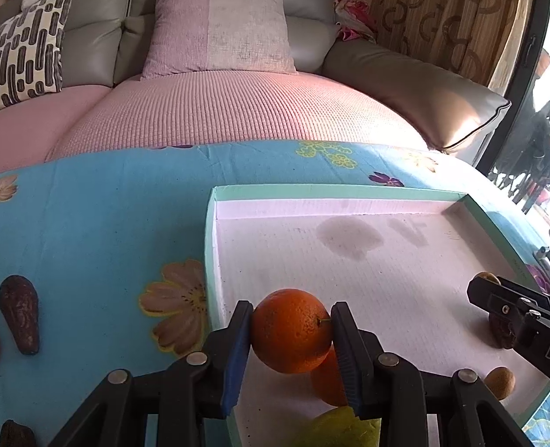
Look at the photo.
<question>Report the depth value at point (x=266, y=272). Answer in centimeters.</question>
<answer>18 centimeters</answer>
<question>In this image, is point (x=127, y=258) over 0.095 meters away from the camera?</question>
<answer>yes</answer>
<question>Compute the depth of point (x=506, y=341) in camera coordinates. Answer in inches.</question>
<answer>5 inches</answer>
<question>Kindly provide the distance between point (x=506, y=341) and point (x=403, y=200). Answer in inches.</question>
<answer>7 inches</answer>
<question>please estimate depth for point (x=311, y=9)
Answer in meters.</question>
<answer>0.78 meters</answer>
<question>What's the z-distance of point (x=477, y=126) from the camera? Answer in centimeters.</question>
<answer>47 centimeters</answer>
